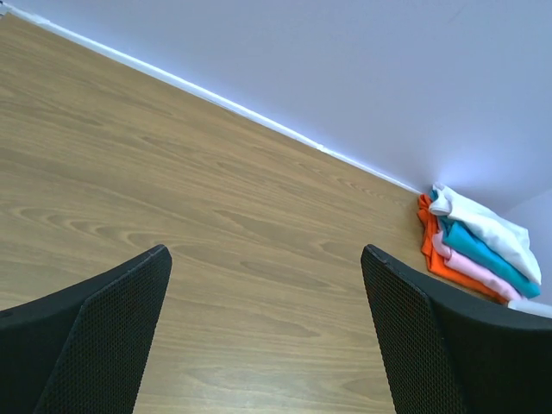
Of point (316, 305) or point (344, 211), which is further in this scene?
point (344, 211)

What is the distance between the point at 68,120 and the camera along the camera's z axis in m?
0.46

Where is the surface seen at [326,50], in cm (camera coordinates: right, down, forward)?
(8.2, -27.5, 57.5)

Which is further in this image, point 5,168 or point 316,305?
point 316,305

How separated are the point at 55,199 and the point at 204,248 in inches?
7.35

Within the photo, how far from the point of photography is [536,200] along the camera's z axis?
85.2 cm

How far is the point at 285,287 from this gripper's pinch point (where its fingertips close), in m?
0.35

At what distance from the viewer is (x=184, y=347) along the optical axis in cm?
38.0

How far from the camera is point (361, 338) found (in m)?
0.51

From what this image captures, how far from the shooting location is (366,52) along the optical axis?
57.4 centimetres

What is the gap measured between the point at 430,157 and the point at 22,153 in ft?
2.46

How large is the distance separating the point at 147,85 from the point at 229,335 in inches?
16.79

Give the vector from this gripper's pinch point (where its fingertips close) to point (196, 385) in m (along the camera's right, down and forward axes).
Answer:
(-0.083, 0.172, 0.216)

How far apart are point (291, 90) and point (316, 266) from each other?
0.33m

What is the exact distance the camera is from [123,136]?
0.49 m

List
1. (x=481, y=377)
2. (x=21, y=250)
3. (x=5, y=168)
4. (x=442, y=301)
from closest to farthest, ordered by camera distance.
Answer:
(x=481, y=377)
(x=442, y=301)
(x=21, y=250)
(x=5, y=168)

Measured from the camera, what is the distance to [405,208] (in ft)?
2.51

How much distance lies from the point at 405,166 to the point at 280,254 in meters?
0.43

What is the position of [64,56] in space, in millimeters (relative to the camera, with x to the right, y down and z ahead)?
(-328, -237, 511)

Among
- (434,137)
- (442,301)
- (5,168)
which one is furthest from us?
(434,137)

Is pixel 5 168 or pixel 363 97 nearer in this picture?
pixel 5 168

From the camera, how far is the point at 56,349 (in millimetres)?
75

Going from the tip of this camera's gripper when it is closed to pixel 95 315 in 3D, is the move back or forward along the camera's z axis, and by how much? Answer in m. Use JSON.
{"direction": "back", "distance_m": 0.058}

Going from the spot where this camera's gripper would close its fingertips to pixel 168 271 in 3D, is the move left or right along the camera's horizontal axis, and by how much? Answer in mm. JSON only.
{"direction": "left", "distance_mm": 43}

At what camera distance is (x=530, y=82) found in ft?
2.00

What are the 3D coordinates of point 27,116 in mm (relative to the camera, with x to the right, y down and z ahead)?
(-324, -123, 430)

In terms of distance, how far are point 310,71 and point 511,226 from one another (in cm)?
57.6
